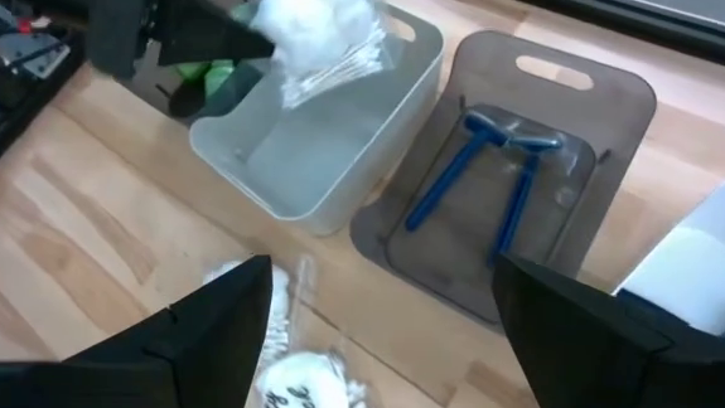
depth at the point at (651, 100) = 27.0 cm.
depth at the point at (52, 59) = 49.4 cm.
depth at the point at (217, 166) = 32.3 cm.
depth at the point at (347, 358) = 32.8 cm.
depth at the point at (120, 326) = 37.8 cm.
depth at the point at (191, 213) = 40.4 cm.
